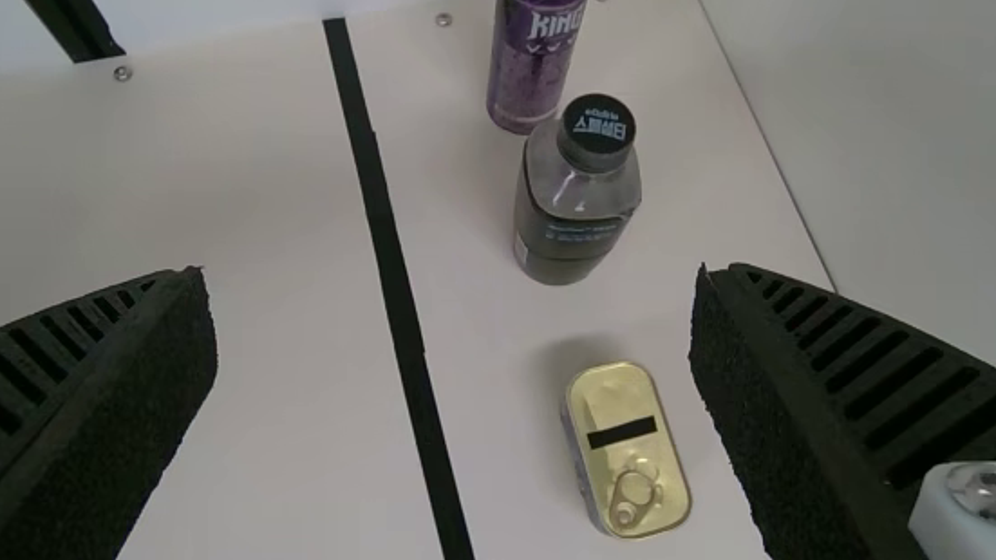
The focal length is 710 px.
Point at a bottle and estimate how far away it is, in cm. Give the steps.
Pixel: (577, 197)
Edge pixels: (518, 187), (641, 192)
Apparent size = √((641 − 518)² + (192 − 187)²) = 123 px
Real size ≈ 7.0 cm
Depth = focal length × real size ÷ apparent size = 710 × 7.0 ÷ 123 = 40.4 cm
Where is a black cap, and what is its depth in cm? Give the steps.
Pixel: (597, 125)
Edge pixels: (585, 170), (607, 96)
Apparent size = √((607 − 585)² + (170 − 96)²) = 77 px
Real size ≈ 4.1 cm
Depth = focal length × real size ÷ apparent size = 710 × 4.1 ÷ 77 = 37.8 cm
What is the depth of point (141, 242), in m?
0.497
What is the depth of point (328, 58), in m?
0.569
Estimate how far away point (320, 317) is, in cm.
48.4
